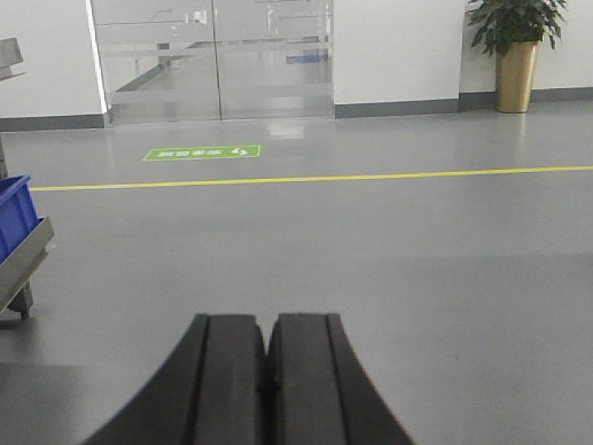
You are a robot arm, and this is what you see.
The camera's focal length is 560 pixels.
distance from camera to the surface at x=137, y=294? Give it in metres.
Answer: 1.935 m
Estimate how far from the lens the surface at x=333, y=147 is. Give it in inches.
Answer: 139.5 in
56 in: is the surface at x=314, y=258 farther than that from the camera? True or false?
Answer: True
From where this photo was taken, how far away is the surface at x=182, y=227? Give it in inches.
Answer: 96.7 in
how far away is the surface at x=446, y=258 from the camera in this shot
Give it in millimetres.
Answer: 2138 mm
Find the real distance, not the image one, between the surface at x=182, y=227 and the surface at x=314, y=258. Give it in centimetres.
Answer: 64.9 cm
